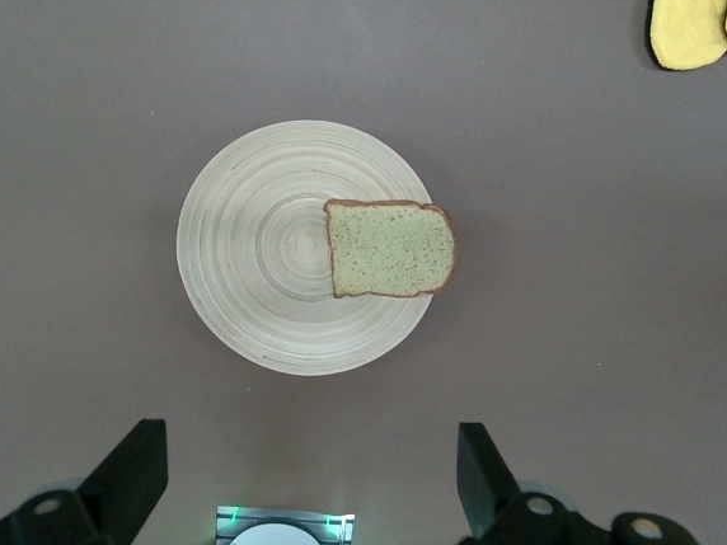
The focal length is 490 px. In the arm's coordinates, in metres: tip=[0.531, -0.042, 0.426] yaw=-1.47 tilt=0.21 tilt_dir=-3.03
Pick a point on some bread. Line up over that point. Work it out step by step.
Bread: pixel (390, 245)
Spot straight below the gripper: (335, 194)
Error right in the image ≈ 0.061 m
Error up in the image ≈ -0.052 m
Image right, in the arm's axes = (cos(yaw), sin(yaw)) = (cos(-1.47), sin(-1.47)) = (0.101, -0.995)
Image up, in the arm's axes = (-sin(yaw), cos(yaw)) = (0.995, 0.101)
Move = error right · image right + error up · image up = 0.061 · (0.101, -0.995) + (-0.052) · (0.995, 0.101) = (-0.046, -0.066) m
Goal = tip + move = (0.531, -0.042) + (-0.046, -0.066) = (0.485, -0.108) m
Length of the move = √((-0.046)² + (-0.066)²) = 0.080 m
Lined up already (within 0.02 m)? 0.080 ≥ 0.02, so no
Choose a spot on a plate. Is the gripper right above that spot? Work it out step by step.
Plate: pixel (253, 233)
Spot straight below the gripper: (335, 194)
Error right in the image ≈ -0.096 m
Error up in the image ≈ -0.044 m
Image right, in the arm's axes = (cos(yaw), sin(yaw)) = (cos(-1.47), sin(-1.47)) = (0.101, -0.995)
Image up, in the arm's axes = (-sin(yaw), cos(yaw)) = (0.995, 0.101)
Move = error right · image right + error up · image up = -0.096 · (0.101, -0.995) + (-0.044) · (0.995, 0.101) = (-0.053, 0.091) m
Goal = tip + move = (0.531, -0.042) + (-0.053, 0.091) = (0.478, 0.049) m
Length of the move = √((-0.053)² + 0.091²) = 0.105 m
Lined up (within 0.02 m)? 0.105 ≥ 0.02, so no
